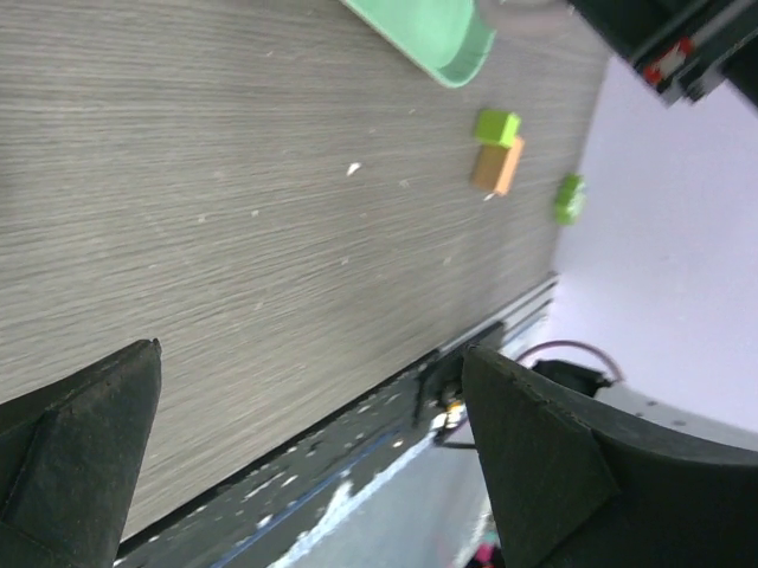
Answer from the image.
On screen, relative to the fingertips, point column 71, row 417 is lower.
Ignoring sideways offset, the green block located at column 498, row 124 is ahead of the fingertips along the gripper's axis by 290 millimetres.
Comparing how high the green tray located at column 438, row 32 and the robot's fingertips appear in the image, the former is higher.
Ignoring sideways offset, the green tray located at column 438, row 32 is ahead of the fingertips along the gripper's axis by 265 millimetres.
